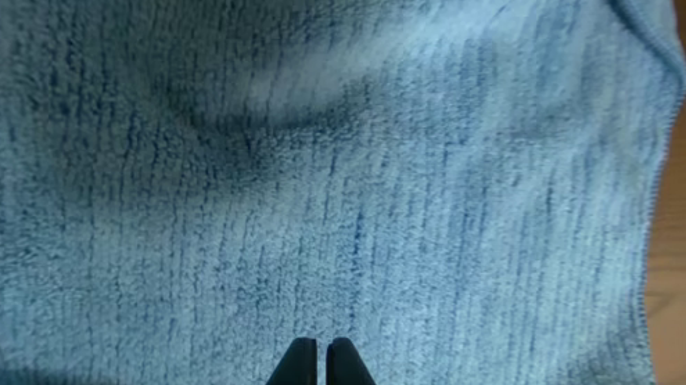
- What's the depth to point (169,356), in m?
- 0.14 m or so.
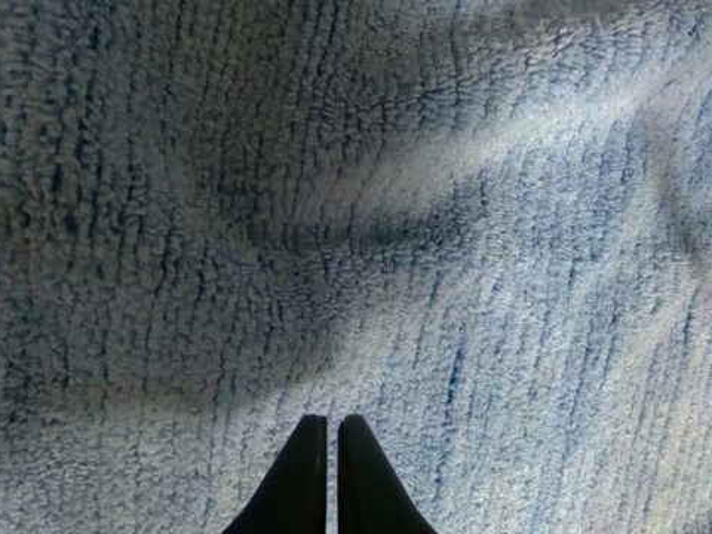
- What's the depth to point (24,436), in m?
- 0.09 m or so.
